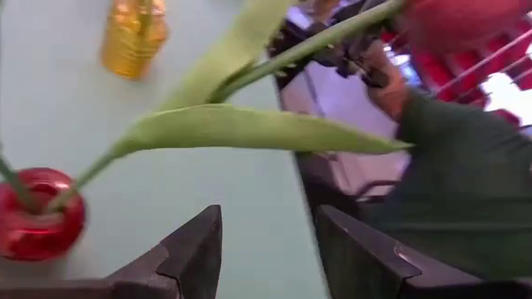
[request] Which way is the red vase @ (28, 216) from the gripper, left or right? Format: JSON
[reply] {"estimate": "left"}
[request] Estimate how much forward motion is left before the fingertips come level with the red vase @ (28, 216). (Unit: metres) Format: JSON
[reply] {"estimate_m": 0.033}
